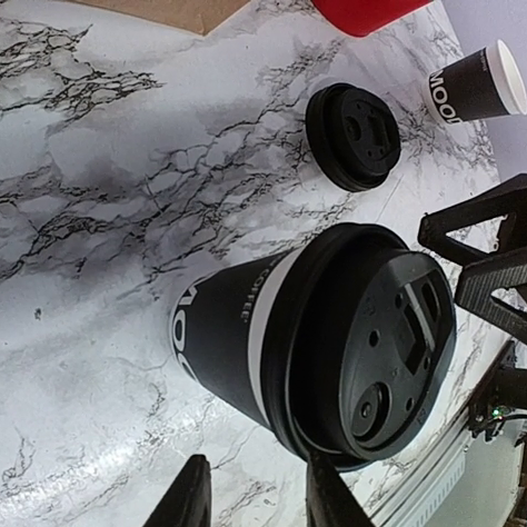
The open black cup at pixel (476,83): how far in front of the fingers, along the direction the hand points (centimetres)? 30.5
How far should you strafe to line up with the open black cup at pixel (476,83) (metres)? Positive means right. 0.231
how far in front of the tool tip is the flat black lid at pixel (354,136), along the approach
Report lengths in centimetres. 21.7
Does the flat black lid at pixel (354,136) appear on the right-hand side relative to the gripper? yes
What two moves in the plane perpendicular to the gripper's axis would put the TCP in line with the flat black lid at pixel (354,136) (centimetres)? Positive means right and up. [7.3, 7.2]
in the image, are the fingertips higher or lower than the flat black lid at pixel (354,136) lower
